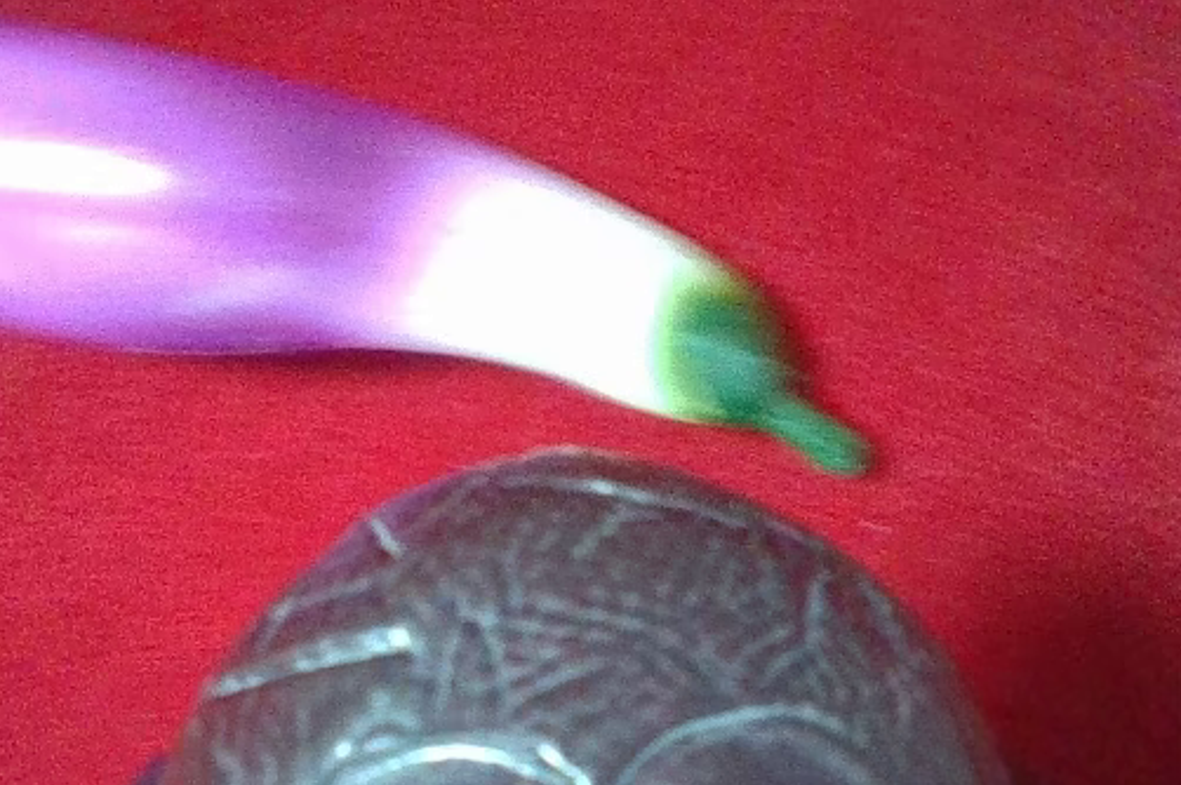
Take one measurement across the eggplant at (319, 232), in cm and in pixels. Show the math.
Actual span ≈ 4.1 cm
Opposite edges: (299, 348), (343, 100)
Apparent span = √((343 - 299)² + (348 - 100)²) = 252 px
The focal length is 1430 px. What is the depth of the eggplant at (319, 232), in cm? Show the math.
Distance from the camera = focal length × actual span / apparent span = 1430 × 4.1 / 252 = 23.3 cm
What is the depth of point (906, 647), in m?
0.089
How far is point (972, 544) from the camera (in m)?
0.270
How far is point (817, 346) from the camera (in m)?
0.265
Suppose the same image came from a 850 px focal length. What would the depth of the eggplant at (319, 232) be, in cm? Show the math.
Distance from the camera = focal length × actual span / apparent span = 850 × 4.1 / 252 = 13.8 cm
